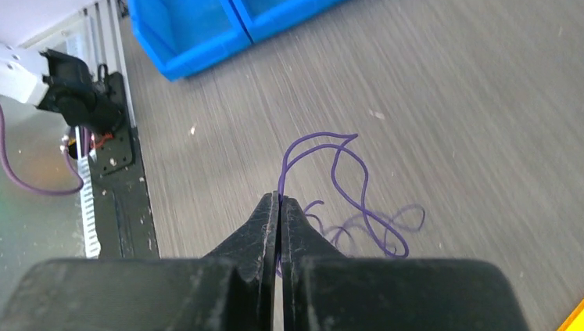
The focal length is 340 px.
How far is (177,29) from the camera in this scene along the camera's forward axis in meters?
0.63

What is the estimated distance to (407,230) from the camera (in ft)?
1.39

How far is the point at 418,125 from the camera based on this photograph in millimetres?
457

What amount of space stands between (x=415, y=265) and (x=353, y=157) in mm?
440

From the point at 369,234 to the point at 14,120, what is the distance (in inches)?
29.00

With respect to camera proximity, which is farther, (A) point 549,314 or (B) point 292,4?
(B) point 292,4

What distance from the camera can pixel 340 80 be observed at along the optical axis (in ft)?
1.67

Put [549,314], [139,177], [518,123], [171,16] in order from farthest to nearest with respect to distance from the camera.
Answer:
[171,16] > [139,177] > [518,123] > [549,314]

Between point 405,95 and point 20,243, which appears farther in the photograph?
point 20,243

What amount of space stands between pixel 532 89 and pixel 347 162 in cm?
25.1

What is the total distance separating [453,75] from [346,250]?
279 mm

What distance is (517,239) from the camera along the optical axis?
38.8 cm

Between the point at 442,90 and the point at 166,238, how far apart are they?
452 millimetres

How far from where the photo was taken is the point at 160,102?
0.59 meters

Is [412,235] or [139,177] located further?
[139,177]

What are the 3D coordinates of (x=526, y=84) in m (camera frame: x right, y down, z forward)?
(0.302, -0.104, 0.436)

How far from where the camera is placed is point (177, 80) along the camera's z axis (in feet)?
1.95

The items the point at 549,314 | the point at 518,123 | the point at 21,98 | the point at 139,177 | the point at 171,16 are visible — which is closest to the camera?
the point at 549,314

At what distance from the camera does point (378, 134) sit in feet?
1.54

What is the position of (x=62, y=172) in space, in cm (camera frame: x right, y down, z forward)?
(-41.7, 1.3, 60.1)

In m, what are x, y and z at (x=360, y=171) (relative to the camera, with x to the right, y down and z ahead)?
(0.092, 0.009, 0.460)

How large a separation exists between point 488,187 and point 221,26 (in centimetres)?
49.3

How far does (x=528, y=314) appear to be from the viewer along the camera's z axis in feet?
1.20
